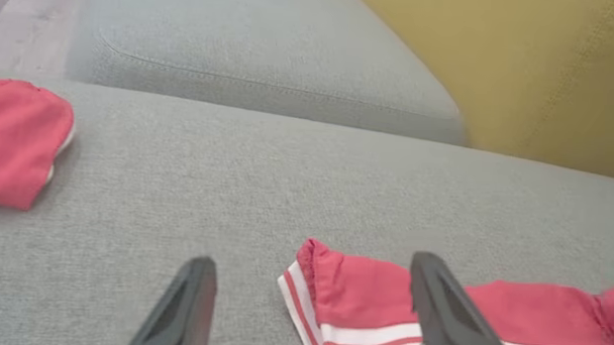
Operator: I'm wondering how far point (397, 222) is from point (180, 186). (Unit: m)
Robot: 0.154 m
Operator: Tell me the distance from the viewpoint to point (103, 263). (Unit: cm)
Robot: 24.8 cm
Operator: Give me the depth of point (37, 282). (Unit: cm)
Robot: 22.8 cm
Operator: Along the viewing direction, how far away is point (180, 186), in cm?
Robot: 32.0 cm
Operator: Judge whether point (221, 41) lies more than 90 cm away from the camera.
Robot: no
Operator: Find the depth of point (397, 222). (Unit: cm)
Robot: 35.6 cm
